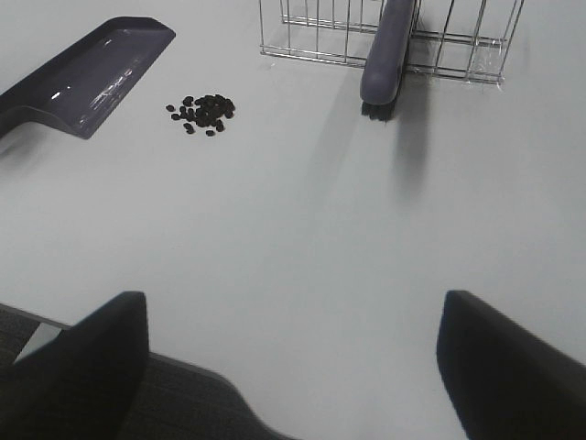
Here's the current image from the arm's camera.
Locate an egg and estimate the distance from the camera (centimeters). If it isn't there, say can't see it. can't see it
